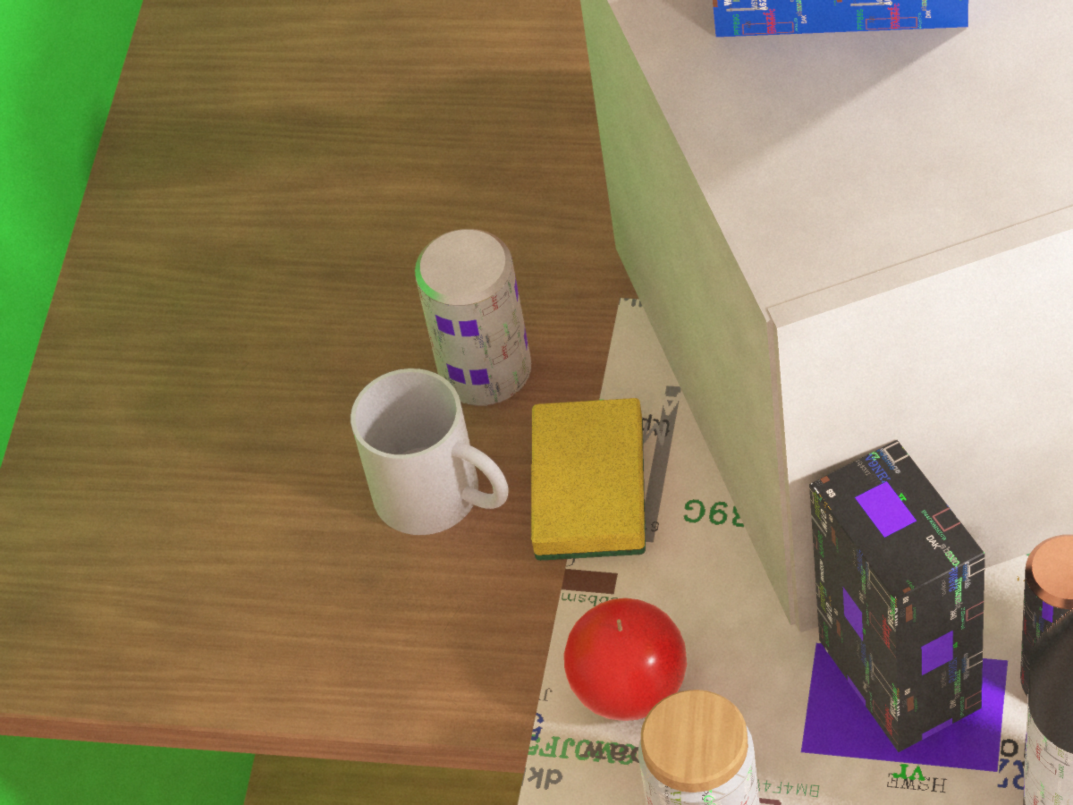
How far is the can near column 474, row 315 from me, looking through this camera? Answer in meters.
1.92 metres

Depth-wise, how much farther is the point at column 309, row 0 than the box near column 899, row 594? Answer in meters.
0.60 metres

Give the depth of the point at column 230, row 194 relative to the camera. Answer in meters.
2.15 metres

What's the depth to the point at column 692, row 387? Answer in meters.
1.94 metres

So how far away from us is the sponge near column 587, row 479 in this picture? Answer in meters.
1.93 metres

